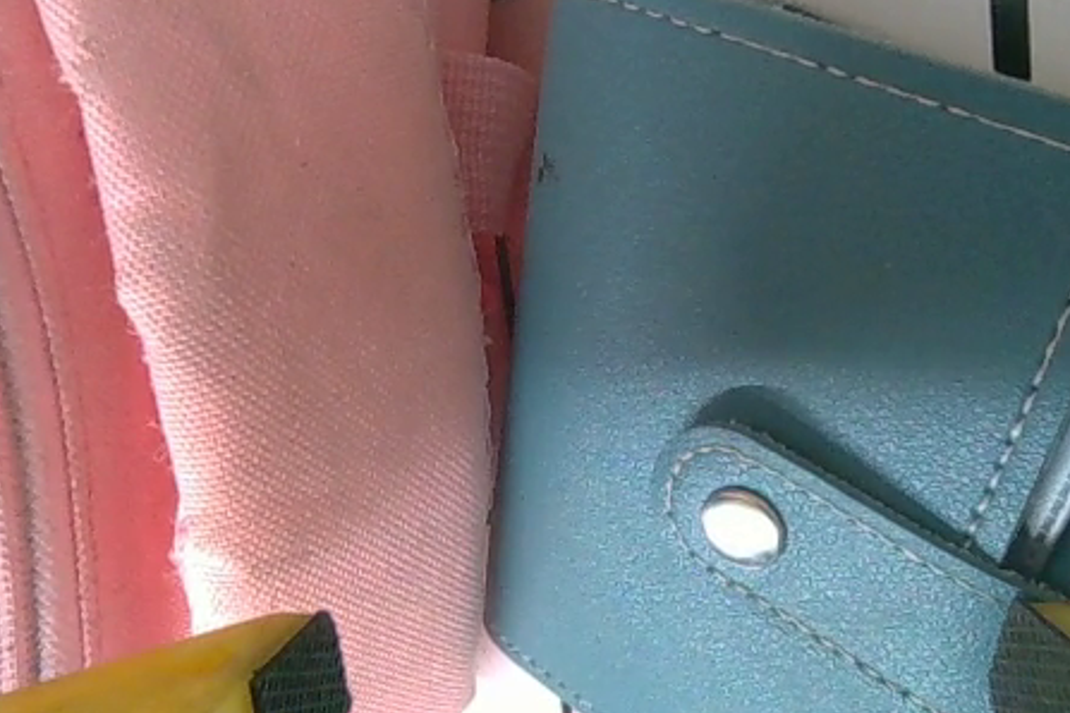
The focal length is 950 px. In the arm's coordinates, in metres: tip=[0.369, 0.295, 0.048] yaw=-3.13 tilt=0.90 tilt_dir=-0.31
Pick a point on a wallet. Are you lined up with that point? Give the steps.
Wallet: at (822, 300)
Spot straight below the gripper: (792, 599)
Error right in the picture ≈ 0.003 m
Error up in the picture ≈ 0.034 m
Picture right, in the arm's axes = (cos(yaw), sin(yaw)) = (cos(-3.13), sin(-3.13)) = (-1.000, -0.012)
Picture up, in the arm's axes = (-sin(yaw), cos(yaw)) = (0.012, -1.000)
Move = error right * picture right + error up * picture up = 0.003 * (-1.000, -0.012) + 0.034 * (0.012, -1.000) = (-0.003, -0.034) m
Target = tip + move = (0.369, 0.295) + (-0.003, -0.034) = (0.366, 0.261) m
Length of the move = sqrt((-0.003)^2 + (-0.034)^2) = 0.034 m
Lined up (within 0.02 m)? 0.034 >= 0.02, so no
